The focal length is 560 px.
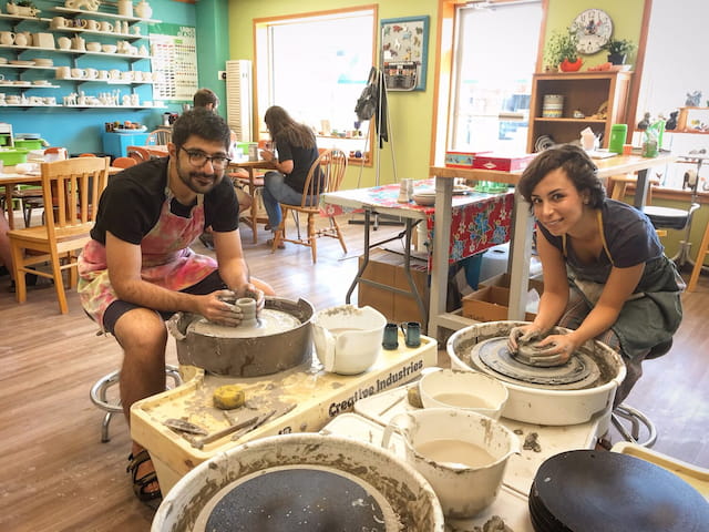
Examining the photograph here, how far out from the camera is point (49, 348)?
278 cm

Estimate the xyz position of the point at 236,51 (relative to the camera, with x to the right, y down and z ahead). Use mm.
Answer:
(-1588, -2884, 7492)

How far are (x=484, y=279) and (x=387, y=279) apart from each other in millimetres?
716

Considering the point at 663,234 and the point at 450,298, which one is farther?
the point at 663,234

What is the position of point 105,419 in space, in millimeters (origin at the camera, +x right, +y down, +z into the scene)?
(-906, 559, 2027)

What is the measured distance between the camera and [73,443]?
2002 mm

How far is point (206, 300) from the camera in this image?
4.78 feet

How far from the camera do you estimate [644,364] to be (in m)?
2.71

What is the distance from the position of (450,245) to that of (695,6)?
3.08 metres

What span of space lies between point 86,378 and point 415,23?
15.3 feet

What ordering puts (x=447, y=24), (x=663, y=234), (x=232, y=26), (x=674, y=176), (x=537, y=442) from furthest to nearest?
(x=232, y=26) → (x=447, y=24) → (x=674, y=176) → (x=663, y=234) → (x=537, y=442)

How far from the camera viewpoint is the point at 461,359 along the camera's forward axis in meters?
1.32

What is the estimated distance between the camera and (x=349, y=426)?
1.07 metres

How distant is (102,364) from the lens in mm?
2617

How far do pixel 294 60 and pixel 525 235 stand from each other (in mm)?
5638

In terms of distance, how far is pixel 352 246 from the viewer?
4.96 m

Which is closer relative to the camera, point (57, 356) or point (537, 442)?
point (537, 442)

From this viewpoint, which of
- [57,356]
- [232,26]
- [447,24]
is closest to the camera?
[57,356]

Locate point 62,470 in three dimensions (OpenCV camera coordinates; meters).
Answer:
(-0.97, 0.68, 1.85)

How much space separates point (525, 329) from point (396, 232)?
4256mm

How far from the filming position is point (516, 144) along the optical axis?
18.2 feet

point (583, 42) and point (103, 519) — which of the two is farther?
point (583, 42)

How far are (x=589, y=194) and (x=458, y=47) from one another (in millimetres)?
4666
